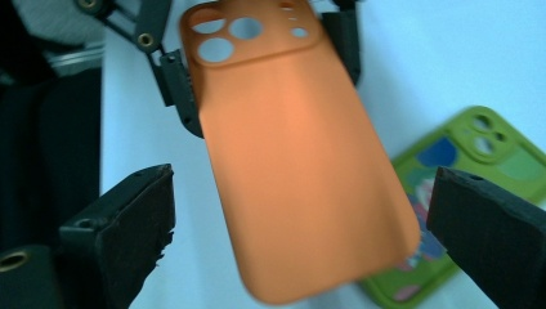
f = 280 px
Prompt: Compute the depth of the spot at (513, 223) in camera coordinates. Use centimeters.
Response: I'd say 6.4 cm.

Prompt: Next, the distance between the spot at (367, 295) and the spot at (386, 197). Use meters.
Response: Roughly 0.086 m.

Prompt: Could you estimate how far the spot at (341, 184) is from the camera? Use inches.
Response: The spot at (341, 184) sits about 4.6 in away.

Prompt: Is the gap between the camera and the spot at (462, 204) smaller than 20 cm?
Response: yes

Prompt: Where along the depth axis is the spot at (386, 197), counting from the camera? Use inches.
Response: I'd estimate 4.5 in.

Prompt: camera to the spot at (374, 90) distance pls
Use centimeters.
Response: Close to 22.8 cm.

